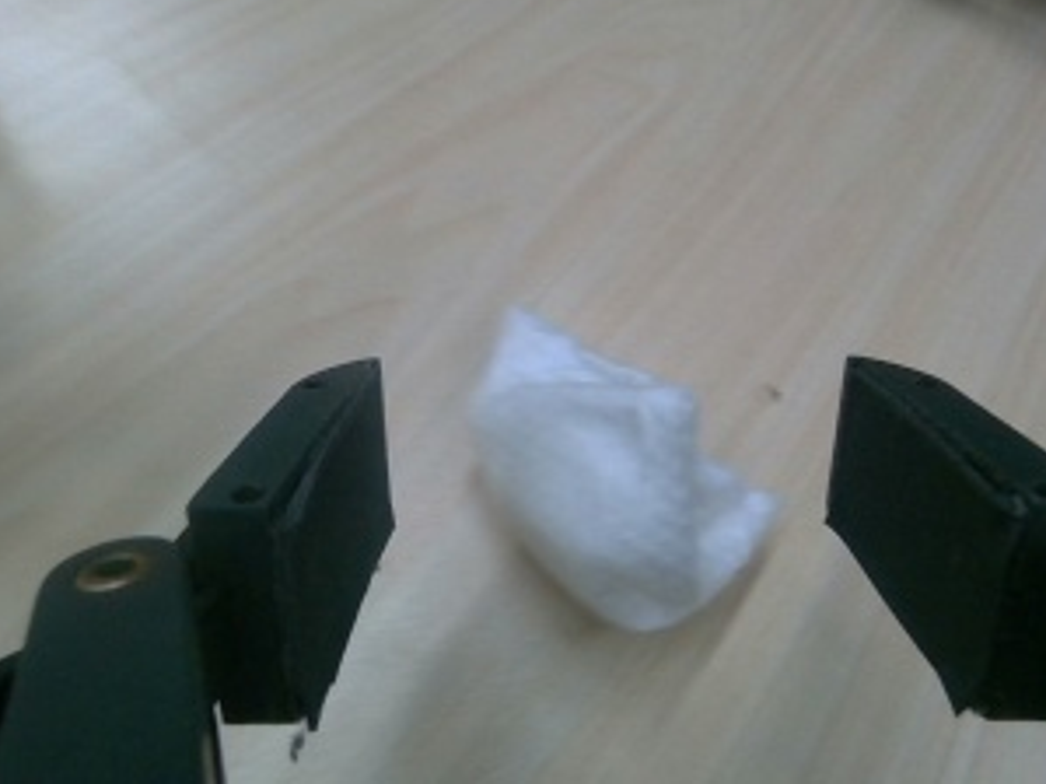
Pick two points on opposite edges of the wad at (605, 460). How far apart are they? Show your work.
Actual span ≈ 4.1 cm
Edge pixels: (520, 532), (686, 393)
Span in pixels = √((686 − 520)² + (532 − 393)²) = 217 px
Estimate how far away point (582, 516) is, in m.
0.131
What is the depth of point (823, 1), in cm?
28.1
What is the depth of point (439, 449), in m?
0.171
